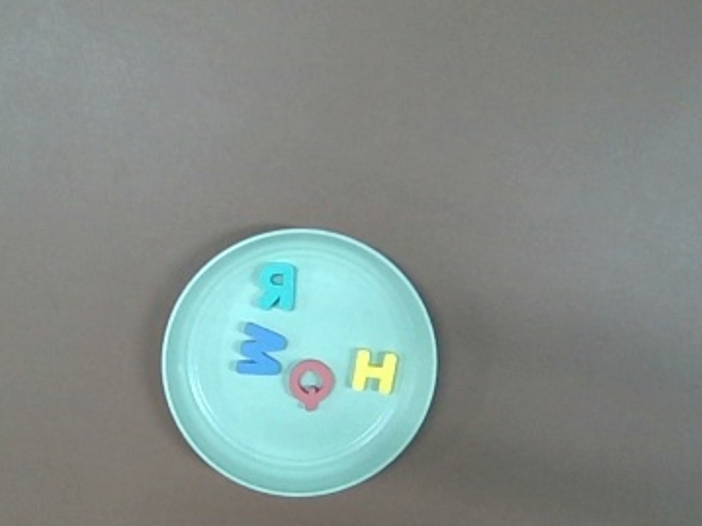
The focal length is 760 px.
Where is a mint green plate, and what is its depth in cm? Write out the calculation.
Pixel: (245, 419)
Edges: (163, 362), (437, 362)
Size in pixels = 437 - 163 = 274 px
Actual size ≈ 20.0 cm
Distance from the camera = focal length · actual size / size in pixels = 760 · 20.0 / 274 = 55.5 cm
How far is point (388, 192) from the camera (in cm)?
55.1
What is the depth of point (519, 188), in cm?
55.1
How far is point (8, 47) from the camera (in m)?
0.526
